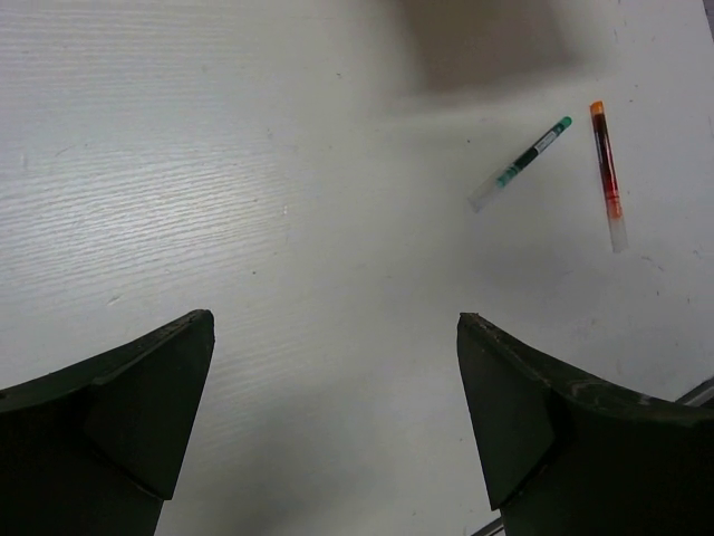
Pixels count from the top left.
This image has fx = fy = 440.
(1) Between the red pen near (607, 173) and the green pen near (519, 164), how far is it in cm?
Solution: 11.4cm
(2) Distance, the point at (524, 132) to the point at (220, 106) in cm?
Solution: 25.3cm
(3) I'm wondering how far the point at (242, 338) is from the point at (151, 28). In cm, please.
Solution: 19.0cm
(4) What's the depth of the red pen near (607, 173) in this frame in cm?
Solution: 40.8cm
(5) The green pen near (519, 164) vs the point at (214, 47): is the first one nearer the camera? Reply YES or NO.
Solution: NO
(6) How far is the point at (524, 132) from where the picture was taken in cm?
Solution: 37.3cm
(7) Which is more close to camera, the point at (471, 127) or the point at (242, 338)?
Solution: the point at (242, 338)
